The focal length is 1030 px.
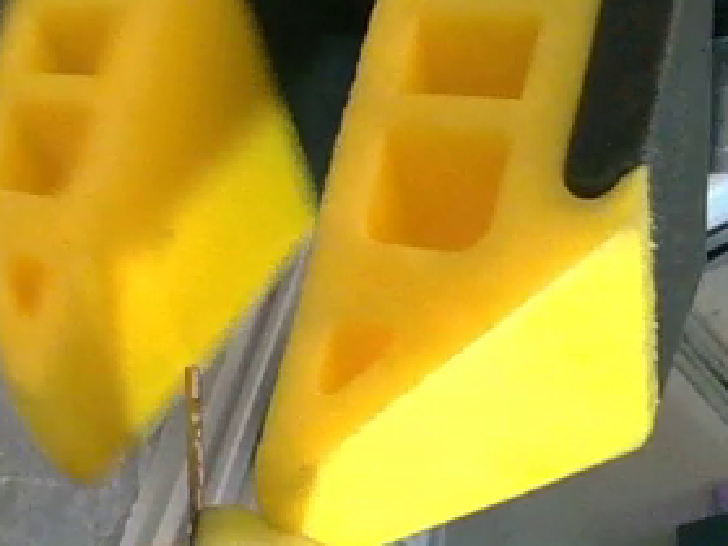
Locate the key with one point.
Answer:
[191,422]

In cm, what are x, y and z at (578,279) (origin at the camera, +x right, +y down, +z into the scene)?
(1.6, 0.0, 8.2)

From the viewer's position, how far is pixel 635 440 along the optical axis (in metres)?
0.101

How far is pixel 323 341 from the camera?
0.085 m

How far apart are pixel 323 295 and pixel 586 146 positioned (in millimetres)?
24

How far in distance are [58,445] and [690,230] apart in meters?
0.062

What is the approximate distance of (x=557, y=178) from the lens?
0.083 meters

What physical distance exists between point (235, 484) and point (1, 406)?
0.402 feet

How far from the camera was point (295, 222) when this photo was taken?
0.468ft

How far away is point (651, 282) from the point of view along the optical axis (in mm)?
87

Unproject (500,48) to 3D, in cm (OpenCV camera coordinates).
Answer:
(1.2, -2.0, 9.1)

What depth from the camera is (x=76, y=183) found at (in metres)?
0.097

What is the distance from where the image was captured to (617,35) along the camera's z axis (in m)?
0.086

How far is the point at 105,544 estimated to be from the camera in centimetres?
39.5

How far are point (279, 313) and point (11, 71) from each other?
0.436 m
